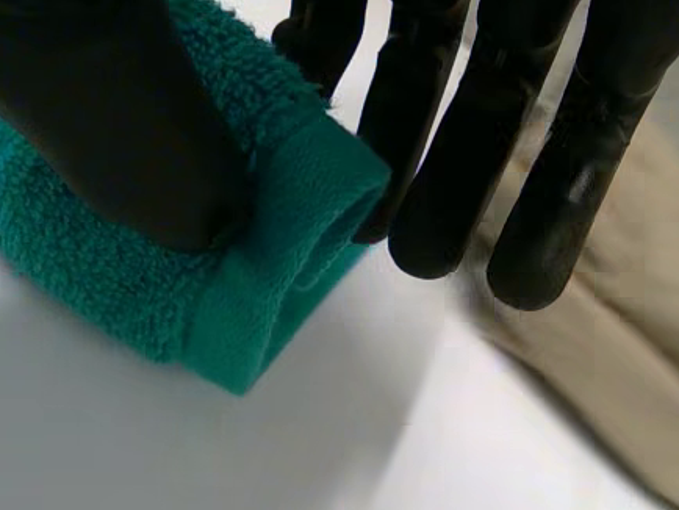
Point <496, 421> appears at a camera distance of 21.3 centimeters.
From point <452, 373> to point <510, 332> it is 4.5 centimeters.
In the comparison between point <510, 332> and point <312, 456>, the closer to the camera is point <312, 456>.
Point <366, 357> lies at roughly 19.5 centimeters from the camera.
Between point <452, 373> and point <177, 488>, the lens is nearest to point <177, 488>.
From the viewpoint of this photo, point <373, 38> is 41.7 centimeters away.
